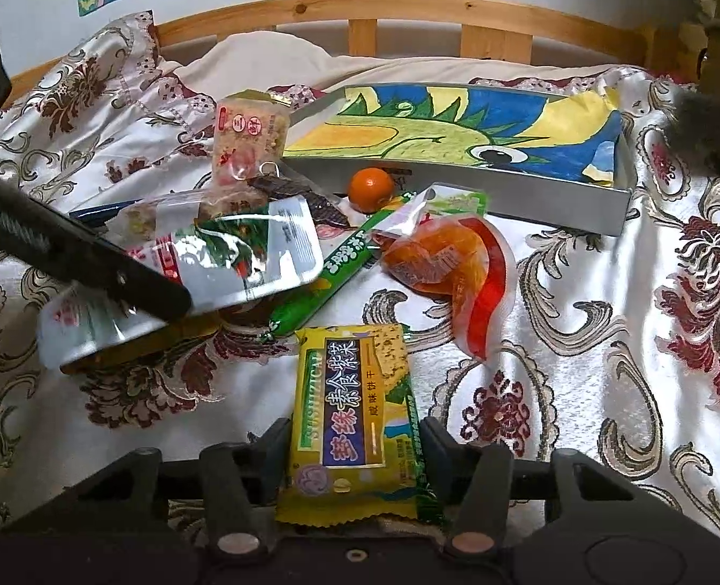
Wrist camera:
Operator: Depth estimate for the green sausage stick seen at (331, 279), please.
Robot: 227 millimetres.
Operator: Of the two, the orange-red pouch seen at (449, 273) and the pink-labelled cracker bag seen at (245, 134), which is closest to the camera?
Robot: The orange-red pouch.
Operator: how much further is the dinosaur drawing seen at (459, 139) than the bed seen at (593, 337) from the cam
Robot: 195 millimetres.
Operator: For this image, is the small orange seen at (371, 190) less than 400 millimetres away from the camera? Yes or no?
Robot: Yes.
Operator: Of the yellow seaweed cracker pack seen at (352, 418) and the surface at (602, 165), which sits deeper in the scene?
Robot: The surface at (602, 165).
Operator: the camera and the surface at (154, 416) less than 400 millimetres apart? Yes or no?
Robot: Yes.
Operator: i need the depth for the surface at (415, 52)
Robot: 596 millimetres.
